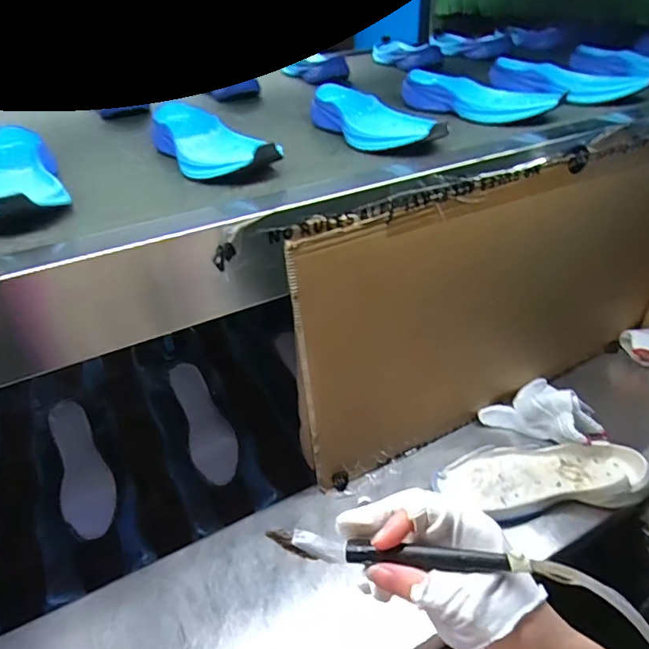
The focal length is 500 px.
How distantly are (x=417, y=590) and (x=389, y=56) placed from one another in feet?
3.572

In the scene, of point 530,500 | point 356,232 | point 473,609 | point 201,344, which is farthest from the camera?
point 201,344

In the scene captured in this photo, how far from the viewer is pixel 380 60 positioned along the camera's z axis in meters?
1.107

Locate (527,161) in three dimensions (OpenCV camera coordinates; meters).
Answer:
(0.238, -0.191, 0.586)

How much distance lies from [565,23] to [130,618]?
4.462 ft

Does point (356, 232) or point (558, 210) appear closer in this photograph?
point (356, 232)

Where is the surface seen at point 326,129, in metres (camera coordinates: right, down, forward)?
(0.003, -0.265, 0.679)

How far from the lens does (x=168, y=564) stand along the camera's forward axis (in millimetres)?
638

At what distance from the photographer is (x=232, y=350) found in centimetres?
105.2

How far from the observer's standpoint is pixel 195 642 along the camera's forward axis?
21.86 inches

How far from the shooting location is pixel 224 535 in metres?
0.667

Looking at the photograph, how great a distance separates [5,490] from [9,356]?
9.71 inches

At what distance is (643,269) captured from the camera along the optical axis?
87.8 cm

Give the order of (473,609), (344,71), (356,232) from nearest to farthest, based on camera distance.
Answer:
(473,609), (356,232), (344,71)

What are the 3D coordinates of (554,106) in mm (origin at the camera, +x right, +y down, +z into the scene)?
(295, -280, 641)

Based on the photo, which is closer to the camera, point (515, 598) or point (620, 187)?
point (515, 598)

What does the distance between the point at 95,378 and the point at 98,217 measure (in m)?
0.630

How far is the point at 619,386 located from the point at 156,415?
2.768 ft

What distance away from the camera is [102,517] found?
73.5cm

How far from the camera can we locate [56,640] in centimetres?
56.5

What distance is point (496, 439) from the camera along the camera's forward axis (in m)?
0.790

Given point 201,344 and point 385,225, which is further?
point 201,344

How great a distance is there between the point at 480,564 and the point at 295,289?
0.302 meters
